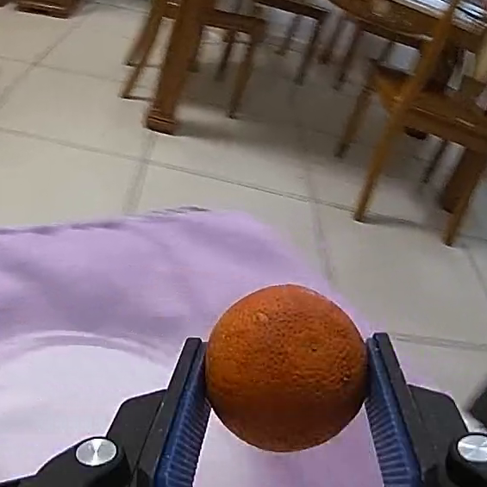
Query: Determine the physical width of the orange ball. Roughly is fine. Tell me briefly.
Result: Best guess: 33 mm.
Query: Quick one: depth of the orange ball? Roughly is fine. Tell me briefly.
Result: It's about 103 mm away.
